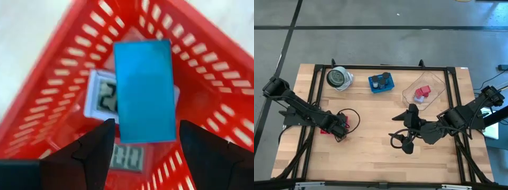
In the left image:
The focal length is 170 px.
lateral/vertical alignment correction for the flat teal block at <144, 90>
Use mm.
left: 2 millimeters; up: 24 millimeters
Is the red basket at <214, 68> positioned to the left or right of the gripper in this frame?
right
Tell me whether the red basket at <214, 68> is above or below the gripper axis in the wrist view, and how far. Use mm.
up: 38 millimeters
